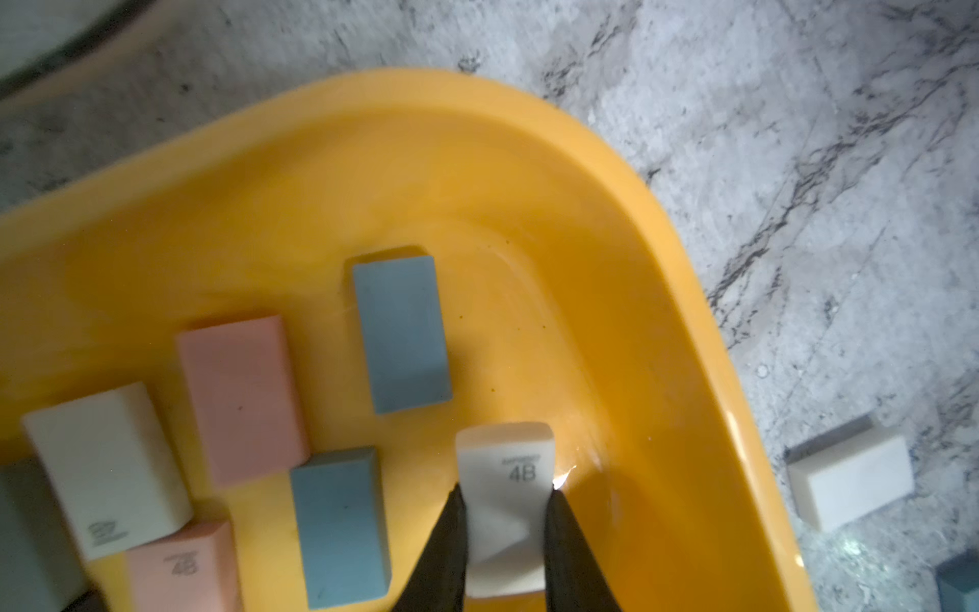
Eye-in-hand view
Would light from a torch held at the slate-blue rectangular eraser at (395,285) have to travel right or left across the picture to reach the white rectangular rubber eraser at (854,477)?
right
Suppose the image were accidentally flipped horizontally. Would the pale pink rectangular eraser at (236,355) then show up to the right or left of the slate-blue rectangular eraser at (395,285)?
right
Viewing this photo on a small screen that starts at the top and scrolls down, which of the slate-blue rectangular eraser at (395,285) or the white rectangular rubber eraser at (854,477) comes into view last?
the white rectangular rubber eraser
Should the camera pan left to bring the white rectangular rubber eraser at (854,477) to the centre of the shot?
no
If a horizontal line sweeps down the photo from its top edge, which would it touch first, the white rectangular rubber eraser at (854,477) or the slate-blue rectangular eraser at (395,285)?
the slate-blue rectangular eraser
